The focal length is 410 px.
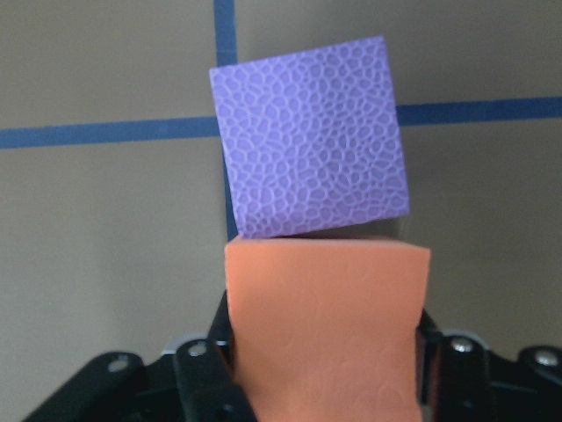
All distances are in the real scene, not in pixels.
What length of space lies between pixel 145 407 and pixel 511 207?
0.18 meters

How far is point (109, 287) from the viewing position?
8.26 inches

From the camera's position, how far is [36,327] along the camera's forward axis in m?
0.21

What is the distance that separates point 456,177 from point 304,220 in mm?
97

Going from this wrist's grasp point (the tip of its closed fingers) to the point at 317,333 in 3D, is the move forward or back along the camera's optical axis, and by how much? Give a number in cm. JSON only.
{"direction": "back", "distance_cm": 3.8}

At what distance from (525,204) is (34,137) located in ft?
0.80

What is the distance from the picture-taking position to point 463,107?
0.19 m

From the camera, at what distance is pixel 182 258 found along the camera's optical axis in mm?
207

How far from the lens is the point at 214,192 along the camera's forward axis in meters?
0.20

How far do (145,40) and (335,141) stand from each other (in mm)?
119

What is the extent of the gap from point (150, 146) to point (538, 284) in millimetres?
202

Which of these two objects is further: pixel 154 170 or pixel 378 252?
pixel 154 170

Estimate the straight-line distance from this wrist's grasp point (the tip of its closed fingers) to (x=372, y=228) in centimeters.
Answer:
5.9

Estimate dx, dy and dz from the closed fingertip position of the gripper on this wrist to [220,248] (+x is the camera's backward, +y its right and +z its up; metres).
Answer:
(-0.046, -0.045, 0.019)

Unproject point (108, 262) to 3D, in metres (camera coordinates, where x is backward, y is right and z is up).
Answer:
(-0.208, -0.091, -0.027)

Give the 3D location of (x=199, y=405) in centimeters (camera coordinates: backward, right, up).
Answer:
(-8.2, -1.8, -3.9)

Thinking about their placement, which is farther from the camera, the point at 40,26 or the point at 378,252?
the point at 40,26

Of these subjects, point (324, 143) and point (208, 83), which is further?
point (208, 83)

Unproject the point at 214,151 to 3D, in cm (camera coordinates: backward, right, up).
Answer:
(-20.1, -3.6, 2.8)

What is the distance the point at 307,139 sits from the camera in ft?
0.45

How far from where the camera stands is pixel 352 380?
0.399 feet

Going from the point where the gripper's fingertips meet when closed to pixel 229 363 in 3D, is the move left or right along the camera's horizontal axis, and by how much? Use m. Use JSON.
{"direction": "left", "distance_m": 0.026}

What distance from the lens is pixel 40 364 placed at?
0.706 feet

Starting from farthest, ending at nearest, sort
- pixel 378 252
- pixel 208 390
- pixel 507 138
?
pixel 507 138, pixel 378 252, pixel 208 390

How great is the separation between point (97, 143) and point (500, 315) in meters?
0.22

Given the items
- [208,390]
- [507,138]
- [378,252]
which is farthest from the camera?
[507,138]

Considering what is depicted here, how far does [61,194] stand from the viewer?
0.21 meters
